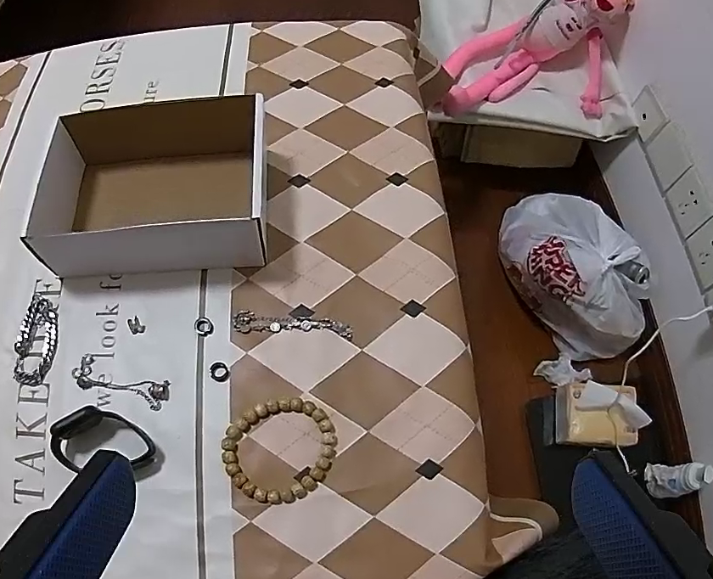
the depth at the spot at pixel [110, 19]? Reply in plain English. The estimated depth of the spot at pixel [110, 19] from the camera is 1159 millimetres.
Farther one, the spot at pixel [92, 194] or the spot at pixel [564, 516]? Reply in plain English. Depth comparison of the spot at pixel [92, 194] and the spot at pixel [564, 516]: the farther is the spot at pixel [564, 516].
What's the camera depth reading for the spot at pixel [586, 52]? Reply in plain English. The camera sees the spot at pixel [586, 52] at a depth of 823 millimetres.
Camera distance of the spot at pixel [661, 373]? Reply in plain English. The depth of the spot at pixel [661, 373] is 782 millimetres.
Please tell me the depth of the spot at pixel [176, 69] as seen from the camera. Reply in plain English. The spot at pixel [176, 69] lies at roughly 486 millimetres from the camera.
